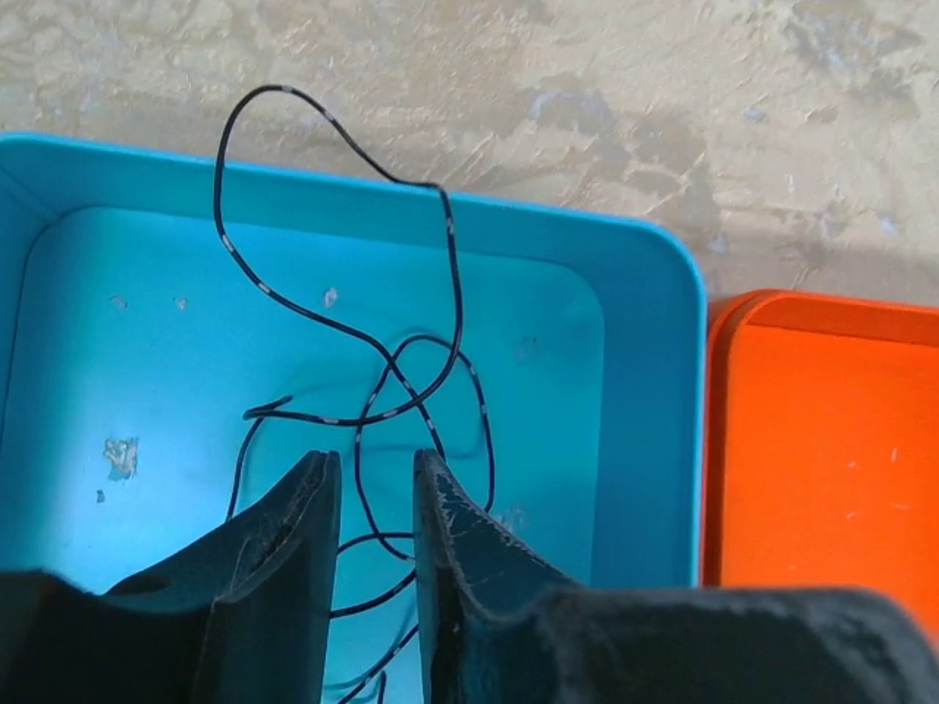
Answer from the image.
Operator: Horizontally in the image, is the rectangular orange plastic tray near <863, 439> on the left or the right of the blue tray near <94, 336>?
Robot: right
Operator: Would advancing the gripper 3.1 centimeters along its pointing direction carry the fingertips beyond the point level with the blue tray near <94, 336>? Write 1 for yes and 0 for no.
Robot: 0
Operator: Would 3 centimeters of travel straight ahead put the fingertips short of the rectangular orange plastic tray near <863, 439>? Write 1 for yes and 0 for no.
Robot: 1
